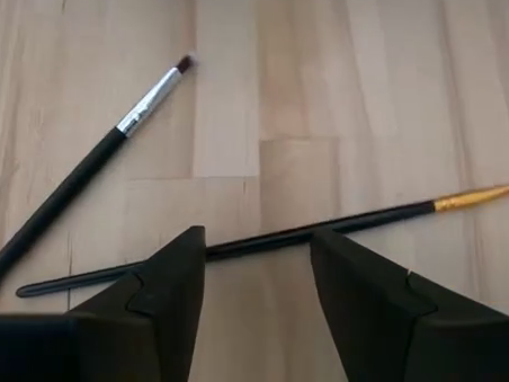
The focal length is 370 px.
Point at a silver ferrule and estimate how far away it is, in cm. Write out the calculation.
Position in the image: (148, 105)
Opposite edges: (122, 131), (178, 72)
Size in the image = sqrt((178 - 122)^2 + (131 - 72)^2) = 81 px
Actual size: about 3.1 cm
Distance = focal length * actual size / size in the image = 370 * 3.1 / 81 = 14.2 cm
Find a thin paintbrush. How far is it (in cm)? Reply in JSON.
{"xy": [277, 240], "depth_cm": 11.6}
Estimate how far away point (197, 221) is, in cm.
12.1
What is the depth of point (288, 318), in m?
0.11
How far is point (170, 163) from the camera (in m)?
0.13
